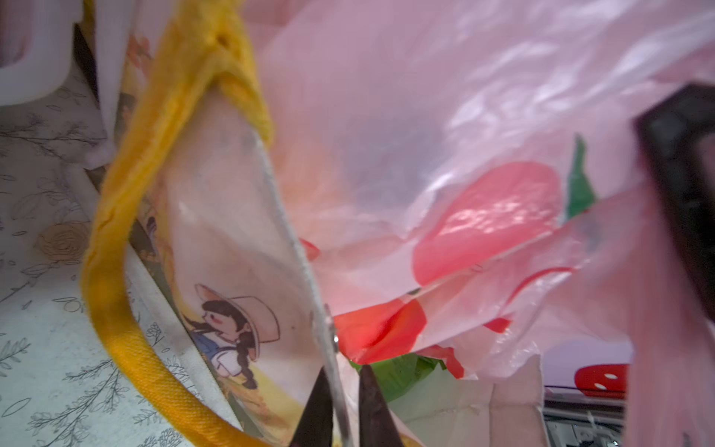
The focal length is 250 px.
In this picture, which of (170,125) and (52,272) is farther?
(52,272)

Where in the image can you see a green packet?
[403, 371]

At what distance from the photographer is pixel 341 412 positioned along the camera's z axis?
73 millimetres

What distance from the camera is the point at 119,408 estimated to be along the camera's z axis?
182 mm

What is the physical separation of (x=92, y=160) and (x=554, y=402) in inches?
35.06

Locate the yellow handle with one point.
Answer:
(112, 270)

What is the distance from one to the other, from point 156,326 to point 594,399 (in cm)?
80.4

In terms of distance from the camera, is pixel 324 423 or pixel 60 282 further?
pixel 60 282

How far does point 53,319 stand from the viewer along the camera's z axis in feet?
0.56

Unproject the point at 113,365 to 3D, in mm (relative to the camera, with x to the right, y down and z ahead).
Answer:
(-174, 91, 186)

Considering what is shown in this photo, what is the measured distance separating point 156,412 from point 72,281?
11.1 centimetres

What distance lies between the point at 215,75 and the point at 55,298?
0.727 ft

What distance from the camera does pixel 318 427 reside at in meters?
0.07

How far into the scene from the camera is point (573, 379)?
528mm

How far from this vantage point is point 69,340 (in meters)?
0.17

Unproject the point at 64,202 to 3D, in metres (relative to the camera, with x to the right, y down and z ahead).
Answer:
(-0.212, -0.023, 0.187)

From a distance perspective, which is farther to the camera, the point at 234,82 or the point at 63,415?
the point at 63,415

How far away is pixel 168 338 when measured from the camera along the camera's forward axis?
21.1 cm

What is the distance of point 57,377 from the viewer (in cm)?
16.5
